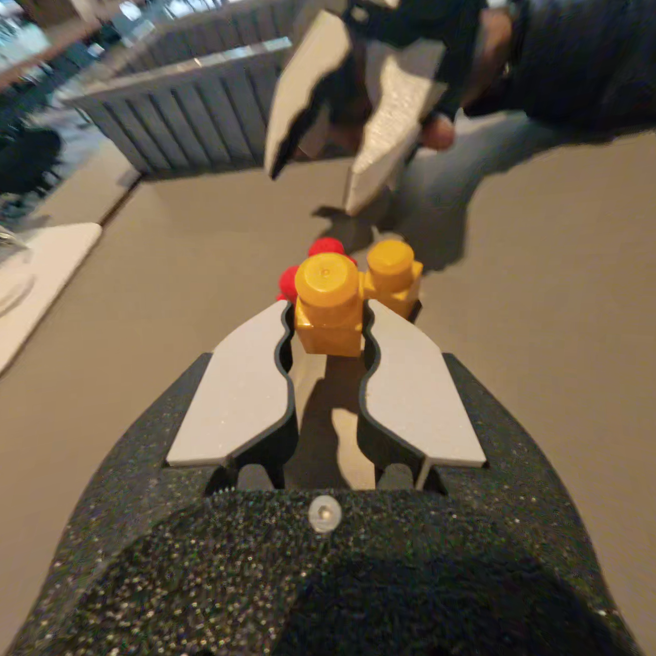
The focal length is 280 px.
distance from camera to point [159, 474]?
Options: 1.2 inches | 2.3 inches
2.3 inches
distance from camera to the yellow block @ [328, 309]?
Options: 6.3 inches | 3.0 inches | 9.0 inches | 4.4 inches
4.4 inches
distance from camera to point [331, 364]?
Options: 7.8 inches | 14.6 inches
7.8 inches
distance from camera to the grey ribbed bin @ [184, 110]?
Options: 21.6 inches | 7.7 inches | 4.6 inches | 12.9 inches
12.9 inches
